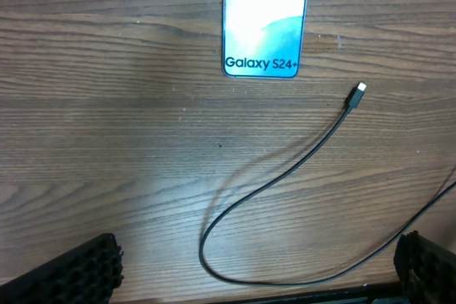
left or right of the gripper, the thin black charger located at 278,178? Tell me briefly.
Looks like right.
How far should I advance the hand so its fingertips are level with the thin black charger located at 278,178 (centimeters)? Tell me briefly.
About 20.9 cm, forward only.
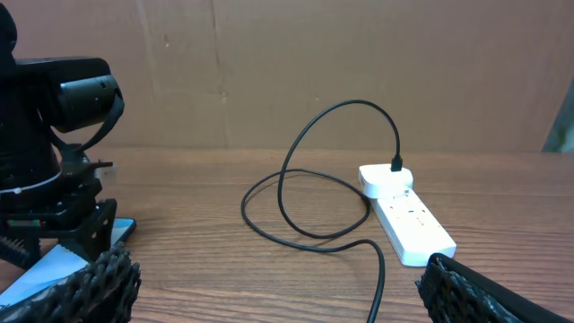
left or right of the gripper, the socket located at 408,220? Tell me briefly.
Looks like right.
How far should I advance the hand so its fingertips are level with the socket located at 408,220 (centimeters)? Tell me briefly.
About 22.9 cm, forward only.
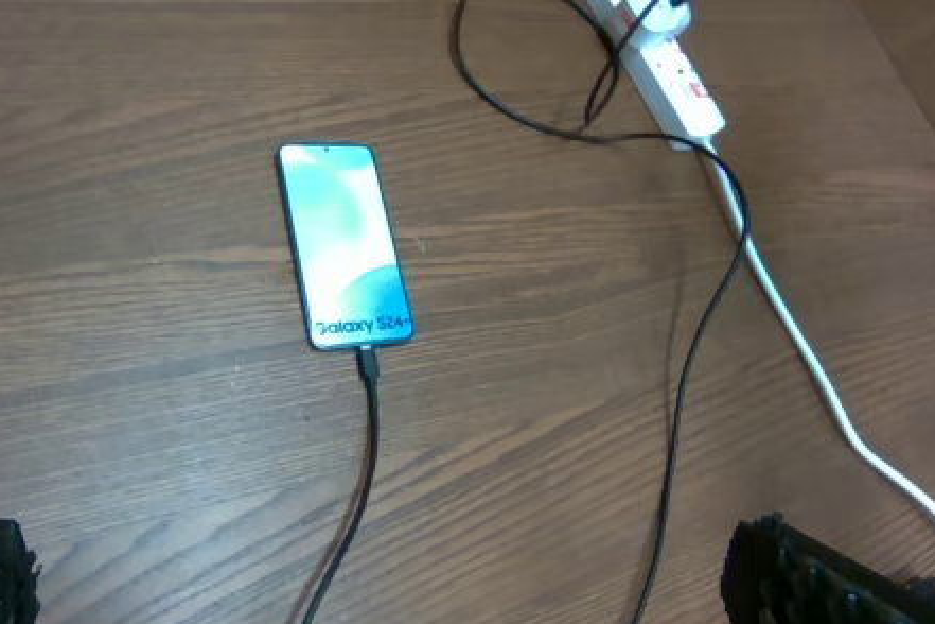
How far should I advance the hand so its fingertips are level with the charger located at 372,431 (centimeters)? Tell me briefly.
About 30.0 cm, forward only.
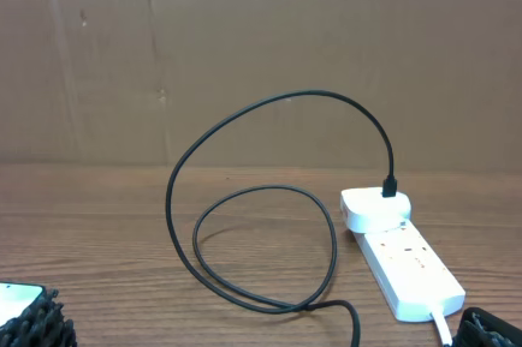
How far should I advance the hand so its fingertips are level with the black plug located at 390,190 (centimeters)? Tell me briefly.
About 30.2 cm, forward only.
